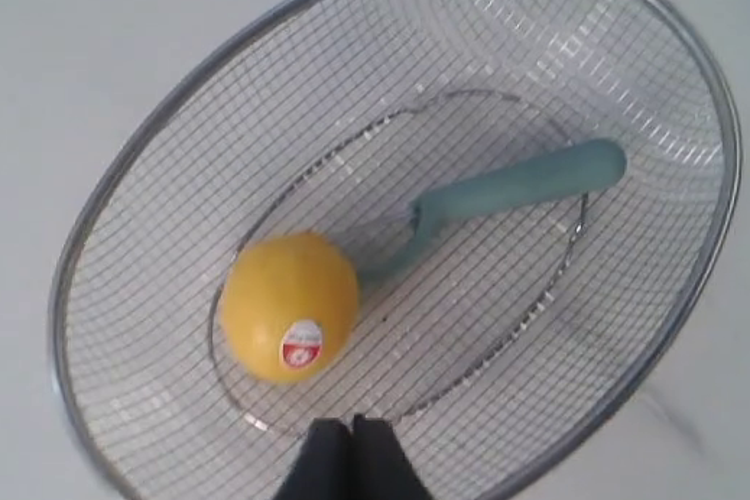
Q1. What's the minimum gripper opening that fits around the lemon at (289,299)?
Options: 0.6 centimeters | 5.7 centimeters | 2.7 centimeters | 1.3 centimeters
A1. 5.7 centimeters

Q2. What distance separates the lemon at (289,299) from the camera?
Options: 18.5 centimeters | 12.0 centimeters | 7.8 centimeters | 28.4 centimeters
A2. 28.4 centimeters

